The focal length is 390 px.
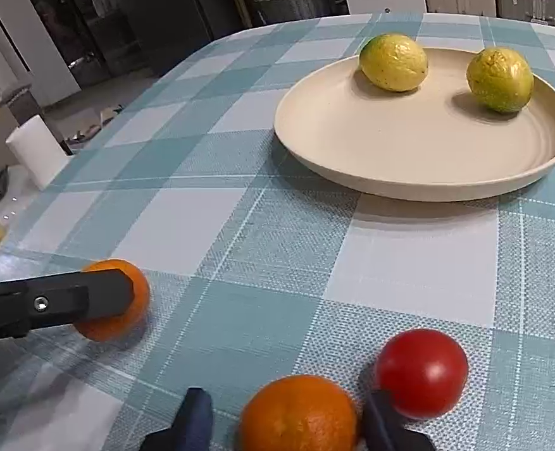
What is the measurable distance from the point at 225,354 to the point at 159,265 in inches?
3.27

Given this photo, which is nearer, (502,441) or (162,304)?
(502,441)

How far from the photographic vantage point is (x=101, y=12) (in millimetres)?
2154

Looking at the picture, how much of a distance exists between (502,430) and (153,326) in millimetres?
172

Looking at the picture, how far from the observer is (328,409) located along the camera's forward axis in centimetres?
11.0

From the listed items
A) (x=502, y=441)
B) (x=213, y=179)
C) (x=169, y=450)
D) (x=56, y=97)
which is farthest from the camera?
(x=56, y=97)

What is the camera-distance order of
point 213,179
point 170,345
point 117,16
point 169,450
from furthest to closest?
point 117,16, point 213,179, point 170,345, point 169,450

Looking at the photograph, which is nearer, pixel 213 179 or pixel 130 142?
pixel 213 179

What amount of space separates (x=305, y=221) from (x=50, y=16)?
309.8 cm

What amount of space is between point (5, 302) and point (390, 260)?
16.3 cm

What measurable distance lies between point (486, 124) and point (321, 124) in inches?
4.70

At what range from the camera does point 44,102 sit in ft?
9.457

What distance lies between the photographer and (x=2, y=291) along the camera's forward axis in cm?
10.0

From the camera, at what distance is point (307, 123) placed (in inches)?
10.91

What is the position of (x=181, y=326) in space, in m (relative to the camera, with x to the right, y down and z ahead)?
(-0.049, 0.050, 0.188)

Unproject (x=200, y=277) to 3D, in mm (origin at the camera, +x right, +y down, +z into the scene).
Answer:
(-42, 28, 209)

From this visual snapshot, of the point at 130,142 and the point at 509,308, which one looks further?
the point at 130,142

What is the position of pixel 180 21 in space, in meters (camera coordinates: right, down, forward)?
(-0.529, -1.170, 1.920)

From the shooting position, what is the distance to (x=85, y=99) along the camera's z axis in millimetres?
2617

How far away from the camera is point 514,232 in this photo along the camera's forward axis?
0.568 ft

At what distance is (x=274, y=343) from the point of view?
166 millimetres

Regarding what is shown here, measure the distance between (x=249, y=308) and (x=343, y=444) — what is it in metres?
0.090

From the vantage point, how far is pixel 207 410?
0.350ft
